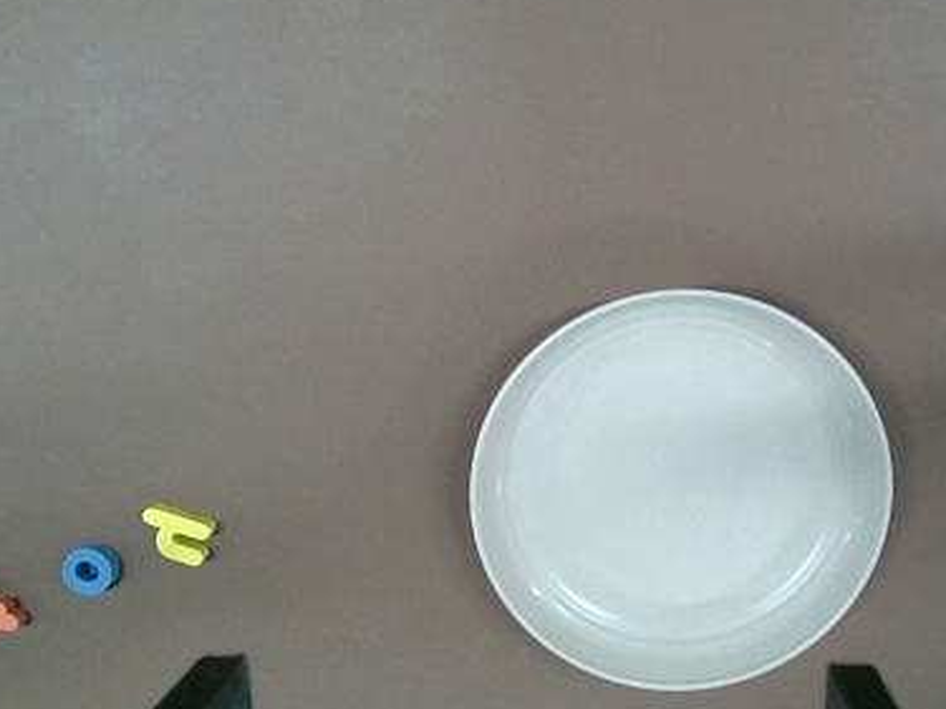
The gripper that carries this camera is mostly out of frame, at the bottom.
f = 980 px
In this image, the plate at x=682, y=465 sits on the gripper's right.
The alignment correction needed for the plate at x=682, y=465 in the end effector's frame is 48 millimetres right and 42 millimetres down.
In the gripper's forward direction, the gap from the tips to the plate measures 307 millimetres.
